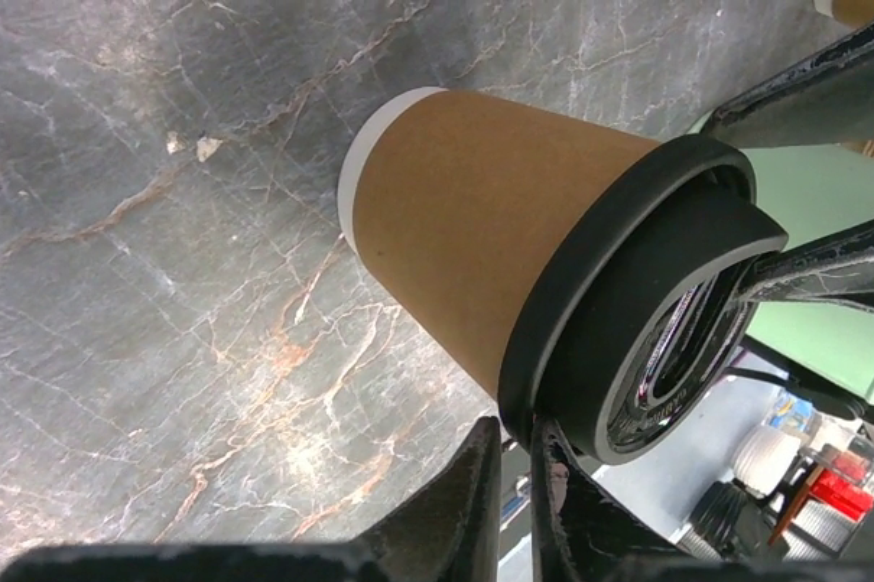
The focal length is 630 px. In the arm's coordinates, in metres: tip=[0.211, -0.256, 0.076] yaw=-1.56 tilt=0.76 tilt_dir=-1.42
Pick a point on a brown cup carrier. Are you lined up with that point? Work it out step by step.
Brown cup carrier: pixel (561, 237)
Going straight down, the gripper lands at: (324, 268)
Gap right in the image ≈ 0.016 m
Gap up in the image ≈ 0.046 m
Image right, in the arm's axes = (cos(yaw), sin(yaw)) = (cos(-1.56), sin(-1.56)) = (0.011, -1.000)
Image up, in the arm's axes = (-sin(yaw), cos(yaw)) = (1.000, 0.011)
Move = gap right × image right + gap up × image up = 0.016 × (0.011, -1.000) + 0.046 × (1.000, 0.011) = (0.046, -0.015) m
Goal = tip + move = (0.211, -0.256) + (0.046, -0.015) = (0.257, -0.271) m
Distance to move = √(0.046² + (-0.015)²) = 0.048 m
Lined up (within 0.02 m)? 0.048 ≥ 0.02, so no
